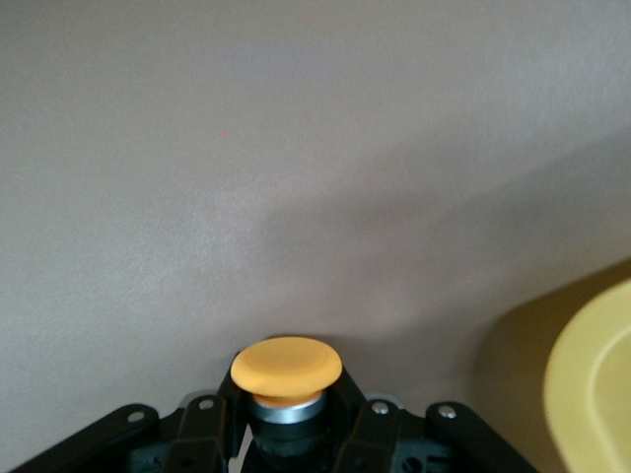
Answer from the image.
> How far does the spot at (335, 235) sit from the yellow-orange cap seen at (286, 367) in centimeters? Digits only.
5.5
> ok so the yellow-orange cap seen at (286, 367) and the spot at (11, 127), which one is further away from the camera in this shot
spot at (11, 127)
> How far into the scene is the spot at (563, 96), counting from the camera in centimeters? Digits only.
14.2
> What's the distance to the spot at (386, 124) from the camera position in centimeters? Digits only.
14.9
